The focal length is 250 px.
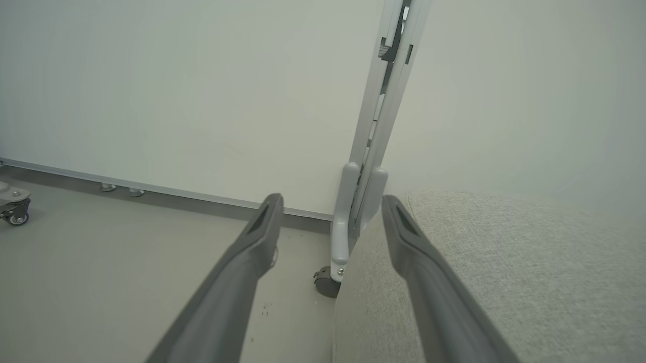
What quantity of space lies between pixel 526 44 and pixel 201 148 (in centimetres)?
72.0

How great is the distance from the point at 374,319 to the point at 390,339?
1.14 inches

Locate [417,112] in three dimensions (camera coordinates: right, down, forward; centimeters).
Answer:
(20.6, -14.9, 53.0)

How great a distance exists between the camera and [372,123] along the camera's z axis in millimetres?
552

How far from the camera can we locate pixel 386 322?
18.8cm

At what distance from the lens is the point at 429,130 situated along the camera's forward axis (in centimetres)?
54.5

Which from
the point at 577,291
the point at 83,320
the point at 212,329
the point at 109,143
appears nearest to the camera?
the point at 212,329

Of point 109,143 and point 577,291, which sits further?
point 109,143

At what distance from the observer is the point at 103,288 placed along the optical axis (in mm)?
453

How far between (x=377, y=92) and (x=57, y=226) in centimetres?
80.4

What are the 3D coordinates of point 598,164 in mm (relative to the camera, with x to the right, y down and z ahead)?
(661, -42, 556)

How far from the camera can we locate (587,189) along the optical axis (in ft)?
1.924

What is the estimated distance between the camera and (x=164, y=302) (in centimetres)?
45.1

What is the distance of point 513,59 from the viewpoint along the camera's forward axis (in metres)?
0.474

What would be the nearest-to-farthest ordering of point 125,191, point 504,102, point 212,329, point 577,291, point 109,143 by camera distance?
point 212,329 → point 577,291 → point 504,102 → point 109,143 → point 125,191

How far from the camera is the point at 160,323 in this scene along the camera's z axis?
41.8 cm

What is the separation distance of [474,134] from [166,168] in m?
0.736

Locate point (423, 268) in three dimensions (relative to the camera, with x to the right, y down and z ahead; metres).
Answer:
(0.031, 0.026, 0.073)

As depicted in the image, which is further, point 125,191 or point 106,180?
point 125,191

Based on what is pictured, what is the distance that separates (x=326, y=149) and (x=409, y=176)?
0.210 m

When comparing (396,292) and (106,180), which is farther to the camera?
(106,180)

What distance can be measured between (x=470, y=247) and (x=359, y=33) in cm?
44.2

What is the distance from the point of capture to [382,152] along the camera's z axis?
573mm
